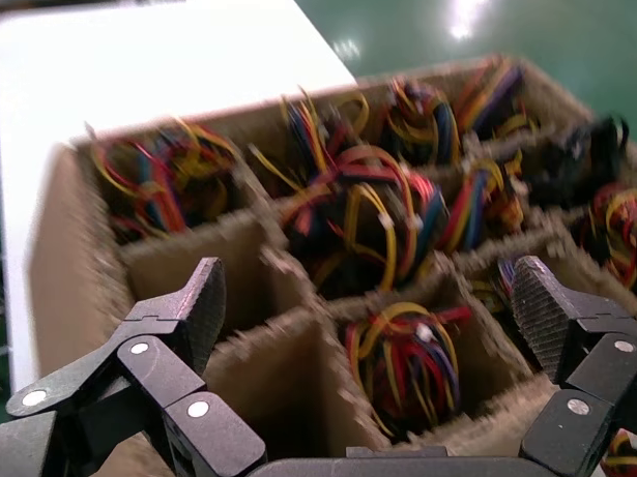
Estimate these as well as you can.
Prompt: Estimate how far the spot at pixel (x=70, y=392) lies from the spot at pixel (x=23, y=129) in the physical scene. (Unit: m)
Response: 0.734 m

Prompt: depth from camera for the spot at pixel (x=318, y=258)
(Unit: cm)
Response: 30.5 cm

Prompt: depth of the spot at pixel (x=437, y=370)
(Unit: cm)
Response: 23.8 cm

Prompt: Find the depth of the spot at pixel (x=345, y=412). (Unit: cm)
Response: 23.5 cm

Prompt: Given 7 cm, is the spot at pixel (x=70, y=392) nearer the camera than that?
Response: No

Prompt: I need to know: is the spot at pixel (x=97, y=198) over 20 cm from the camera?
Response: Yes

